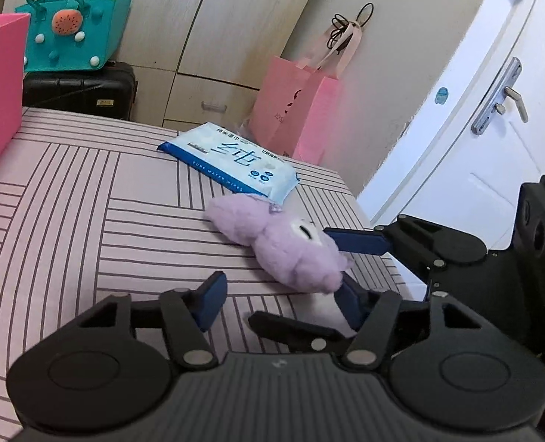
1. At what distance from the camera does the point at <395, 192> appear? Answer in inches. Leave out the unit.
22.9
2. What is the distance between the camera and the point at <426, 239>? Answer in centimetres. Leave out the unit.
17.3
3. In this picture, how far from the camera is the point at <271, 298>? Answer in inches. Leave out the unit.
7.3
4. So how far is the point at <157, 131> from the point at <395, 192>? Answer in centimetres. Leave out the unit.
50.8
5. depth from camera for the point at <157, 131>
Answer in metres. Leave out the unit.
0.265
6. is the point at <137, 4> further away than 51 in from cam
No.
